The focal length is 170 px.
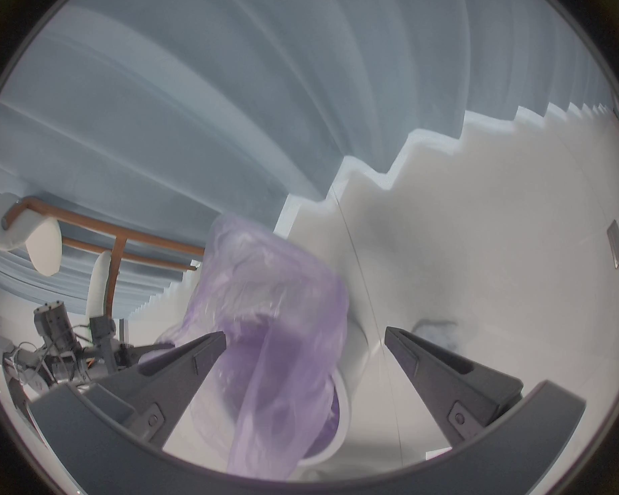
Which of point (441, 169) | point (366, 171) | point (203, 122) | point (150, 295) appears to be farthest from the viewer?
point (150, 295)

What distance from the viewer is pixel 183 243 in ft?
1.448

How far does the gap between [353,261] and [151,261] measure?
78.5cm

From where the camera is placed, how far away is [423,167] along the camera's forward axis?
1.141 ft

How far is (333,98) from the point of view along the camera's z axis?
25.8 centimetres

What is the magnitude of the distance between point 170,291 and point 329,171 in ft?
3.552

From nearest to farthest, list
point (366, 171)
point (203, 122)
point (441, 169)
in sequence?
point (203, 122) → point (441, 169) → point (366, 171)

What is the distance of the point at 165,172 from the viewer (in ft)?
0.767

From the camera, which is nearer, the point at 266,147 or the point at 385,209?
the point at 266,147

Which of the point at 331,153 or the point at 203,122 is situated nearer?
the point at 203,122

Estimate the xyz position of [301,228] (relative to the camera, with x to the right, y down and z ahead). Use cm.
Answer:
(-2.4, -5.4, 49.6)

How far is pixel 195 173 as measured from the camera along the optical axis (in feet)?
0.910

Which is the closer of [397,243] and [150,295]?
[397,243]

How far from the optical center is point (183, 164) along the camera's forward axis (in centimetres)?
25.3

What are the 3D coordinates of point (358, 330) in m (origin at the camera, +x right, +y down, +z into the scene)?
(0.108, 0.181, 0.349)

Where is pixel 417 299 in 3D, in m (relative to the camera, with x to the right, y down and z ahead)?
(0.216, 0.102, 0.305)

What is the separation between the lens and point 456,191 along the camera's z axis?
0.976 ft

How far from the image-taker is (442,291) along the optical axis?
0.281m

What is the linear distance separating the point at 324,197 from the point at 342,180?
0.081 m

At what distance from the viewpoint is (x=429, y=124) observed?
1.073 feet

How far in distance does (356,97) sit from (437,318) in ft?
1.380

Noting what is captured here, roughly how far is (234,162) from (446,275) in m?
0.491

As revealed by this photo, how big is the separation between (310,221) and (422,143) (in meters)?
0.367
